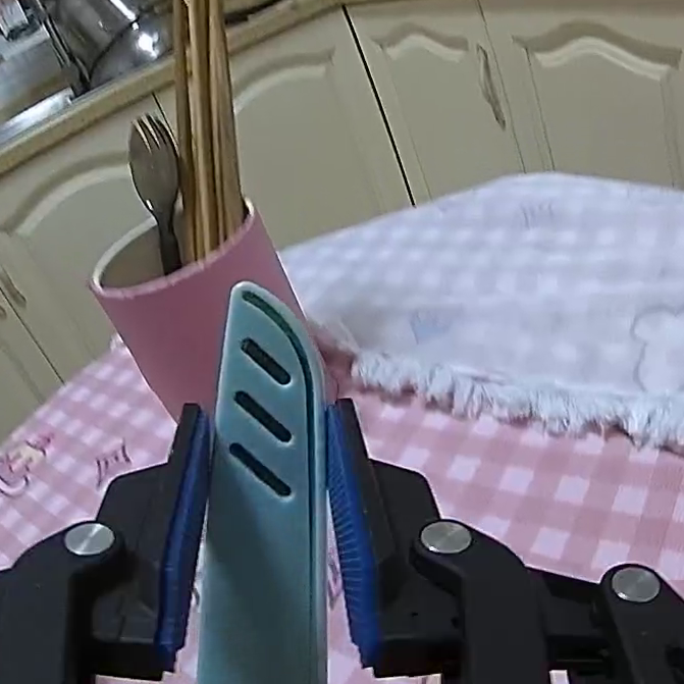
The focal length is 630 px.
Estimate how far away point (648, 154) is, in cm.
71.3
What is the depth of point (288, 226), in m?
1.305
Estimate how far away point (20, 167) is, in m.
1.060
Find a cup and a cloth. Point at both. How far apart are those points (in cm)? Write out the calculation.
Cup: pixel (169, 321), depth: about 24.9 cm
Cloth: pixel (566, 303), depth: about 29.2 cm
Offset in the image plane: about 18.9 cm
Depth offset = 29.2 - 24.9 = 4.3 cm
Total distance = sqrt(offset in the image plane^2 + depth offset^2) = sqrt(18.9^2 + 4.3^2) = 19.4 cm
